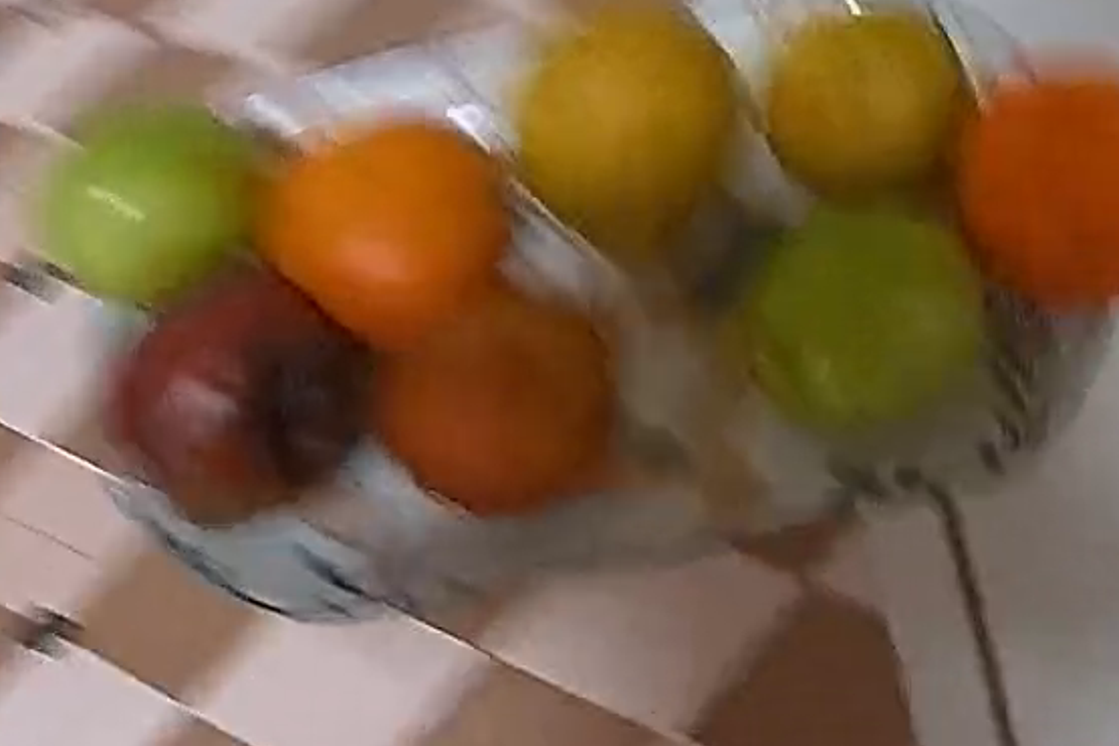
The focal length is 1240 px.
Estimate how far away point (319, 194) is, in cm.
30.6
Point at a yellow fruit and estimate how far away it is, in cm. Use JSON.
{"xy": [632, 105], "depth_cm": 29.3}
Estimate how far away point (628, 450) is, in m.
0.318
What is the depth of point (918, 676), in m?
0.293
